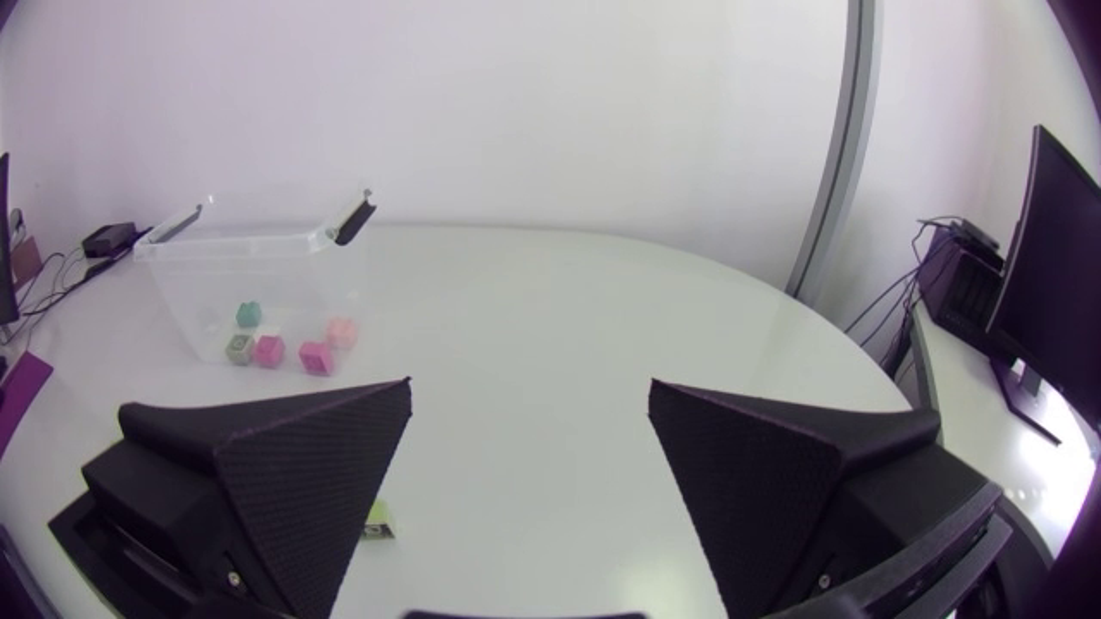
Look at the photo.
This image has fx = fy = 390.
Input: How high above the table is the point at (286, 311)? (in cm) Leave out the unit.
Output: 9.3
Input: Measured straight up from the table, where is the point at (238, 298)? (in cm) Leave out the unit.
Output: 10.9
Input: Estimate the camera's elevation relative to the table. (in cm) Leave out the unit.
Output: 30.1
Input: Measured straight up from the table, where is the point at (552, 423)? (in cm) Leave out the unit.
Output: 0.0
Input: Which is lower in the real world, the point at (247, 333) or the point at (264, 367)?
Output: point at (264, 367)
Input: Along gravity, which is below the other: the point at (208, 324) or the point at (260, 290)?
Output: point at (208, 324)
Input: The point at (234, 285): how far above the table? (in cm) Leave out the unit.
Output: 12.6
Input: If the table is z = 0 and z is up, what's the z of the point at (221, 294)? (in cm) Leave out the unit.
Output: 11.4
